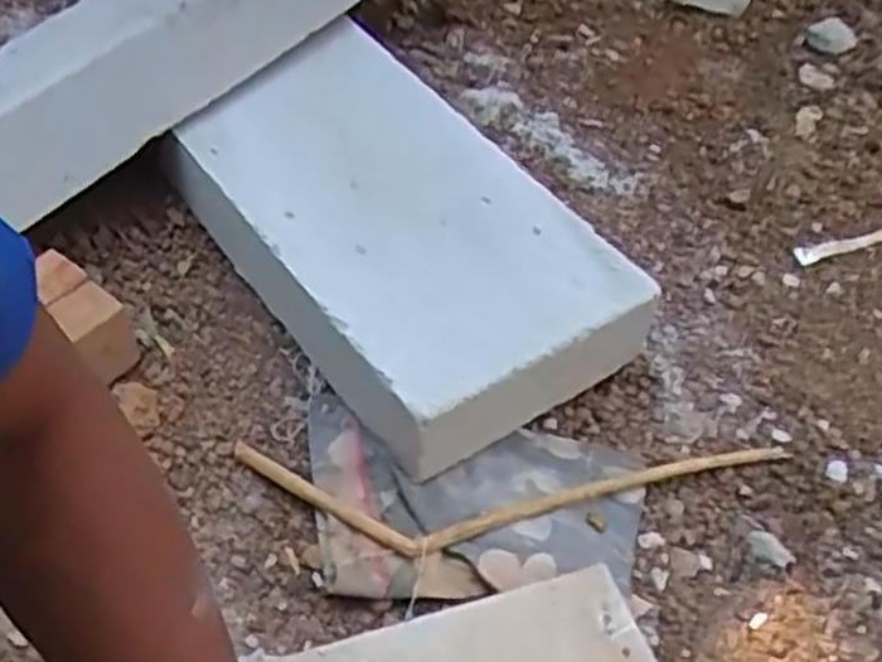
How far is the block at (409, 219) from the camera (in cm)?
71.6
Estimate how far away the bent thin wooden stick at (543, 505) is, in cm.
62.3
